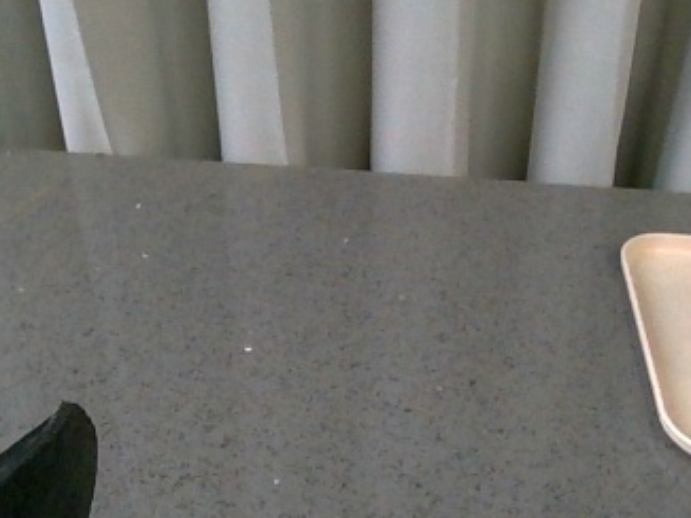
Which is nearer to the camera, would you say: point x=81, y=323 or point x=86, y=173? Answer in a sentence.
Pretty sure it's point x=81, y=323.
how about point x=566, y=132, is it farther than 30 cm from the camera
Yes.
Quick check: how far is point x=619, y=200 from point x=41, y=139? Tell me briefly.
Looks like 50.0 cm.
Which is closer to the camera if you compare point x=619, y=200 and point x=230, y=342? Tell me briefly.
Point x=230, y=342, by the look of it.
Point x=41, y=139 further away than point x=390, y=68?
Yes.
